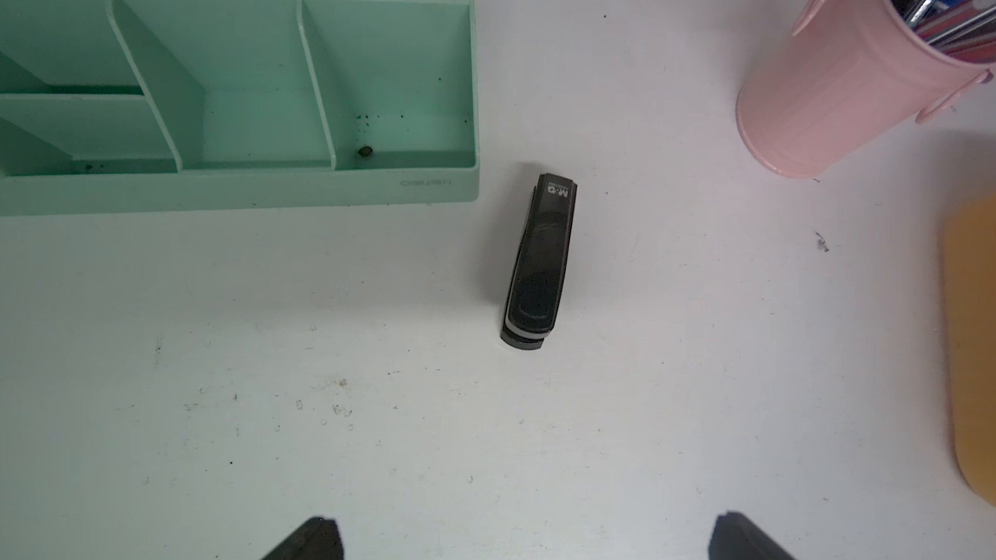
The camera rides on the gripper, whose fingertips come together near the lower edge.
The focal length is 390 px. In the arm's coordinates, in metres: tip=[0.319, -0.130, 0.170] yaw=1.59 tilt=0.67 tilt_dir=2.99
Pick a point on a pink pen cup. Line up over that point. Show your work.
Pink pen cup: at (853, 71)
Spot straight below the gripper: (496, 443)
Gap right in the image: about 0.204 m
Gap up in the image: about 0.205 m
Image right, in the arm's axes = (cos(yaw), sin(yaw)) = (cos(1.59), sin(1.59)) = (-0.019, 1.000)
Image up, in the arm's axes = (-sin(yaw), cos(yaw)) = (-1.000, -0.019)
Move = gap right * image right + gap up * image up = 0.204 * (-0.019, 1.000) + 0.205 * (-1.000, -0.019) = (-0.209, 0.200) m
New position = tip + move = (0.319, -0.130) + (-0.209, 0.200) = (0.110, 0.070) m
Length of the move = sqrt((-0.209)^2 + 0.200^2) = 0.289 m
Already lined up (within 0.02 m)? 0.289 >= 0.02, so no
